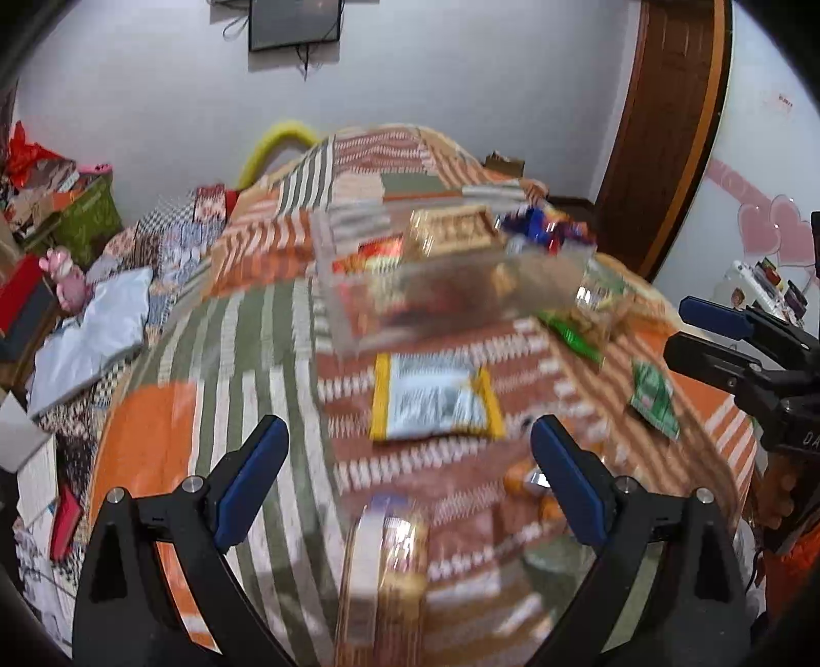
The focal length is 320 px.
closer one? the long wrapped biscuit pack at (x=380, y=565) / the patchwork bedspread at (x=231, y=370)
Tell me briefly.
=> Should be the long wrapped biscuit pack.
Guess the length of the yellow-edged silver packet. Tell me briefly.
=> 87 millimetres, roughly.
